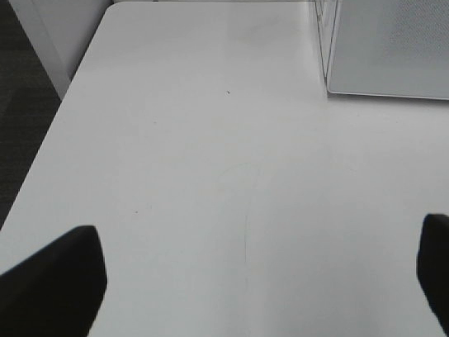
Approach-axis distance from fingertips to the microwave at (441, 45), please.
0.379 m
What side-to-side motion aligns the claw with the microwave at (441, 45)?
0.207 m right
